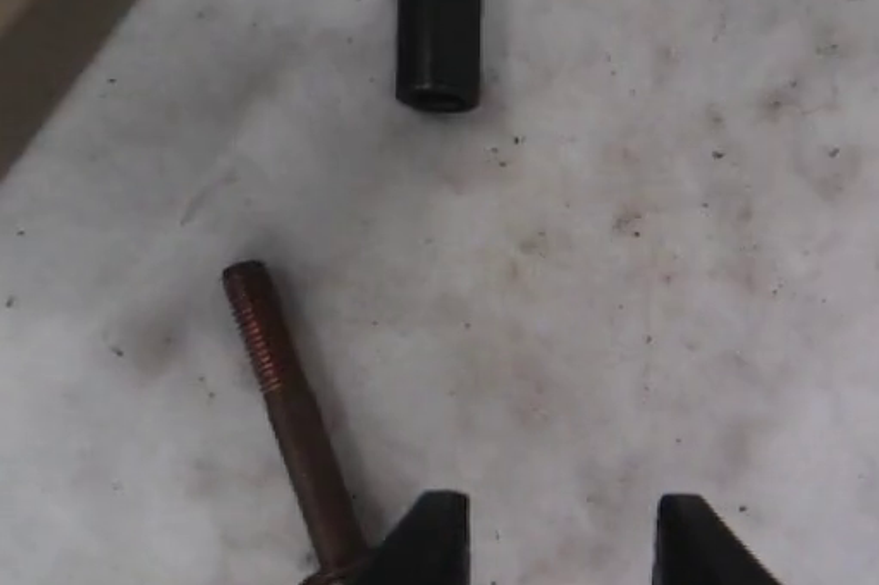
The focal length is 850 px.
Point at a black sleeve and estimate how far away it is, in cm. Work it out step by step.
Location: (437, 21)
Opposite edges: (398, 23), (480, 24)
Apparent size = √((480 − 398)² + (24 − 23)²) = 82 px
Real size ≈ 1.7 cm
Distance from the camera = focal length × real size ÷ apparent size = 850 × 1.7 ÷ 82 = 17.6 cm
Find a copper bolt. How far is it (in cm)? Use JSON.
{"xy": [288, 415], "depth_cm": 17.0}
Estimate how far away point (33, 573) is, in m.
0.17
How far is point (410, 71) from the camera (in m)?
0.17
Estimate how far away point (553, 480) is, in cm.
19.0
